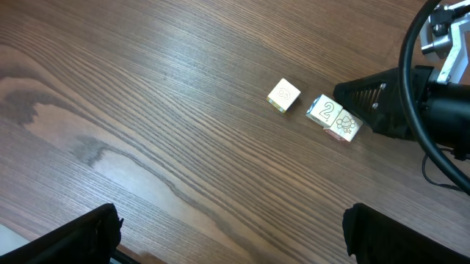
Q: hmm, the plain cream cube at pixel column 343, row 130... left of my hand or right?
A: right
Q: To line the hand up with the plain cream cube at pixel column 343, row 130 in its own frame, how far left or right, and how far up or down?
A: right 0.132 m and down 0.054 m
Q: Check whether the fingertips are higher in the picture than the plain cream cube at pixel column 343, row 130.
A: no
